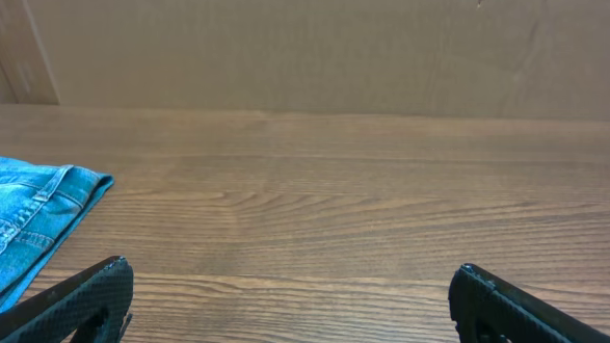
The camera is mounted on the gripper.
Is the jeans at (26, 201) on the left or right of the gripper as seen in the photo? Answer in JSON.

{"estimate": "left"}

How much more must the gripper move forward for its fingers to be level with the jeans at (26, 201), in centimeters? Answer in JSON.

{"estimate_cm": 19.3}

